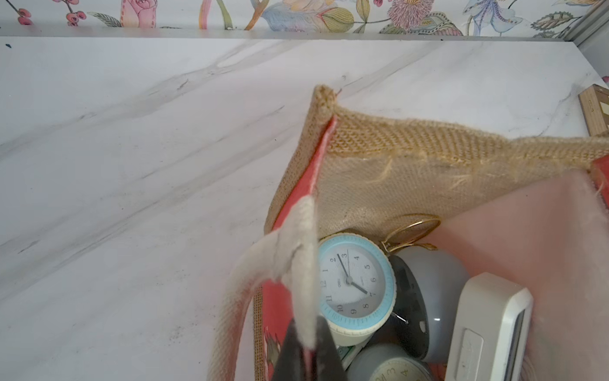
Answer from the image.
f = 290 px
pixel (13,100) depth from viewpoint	13.0 inches
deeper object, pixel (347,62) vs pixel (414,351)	pixel (347,62)
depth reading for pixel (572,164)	6.1 inches
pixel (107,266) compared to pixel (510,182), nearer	pixel (510,182)
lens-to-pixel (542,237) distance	7.1 inches
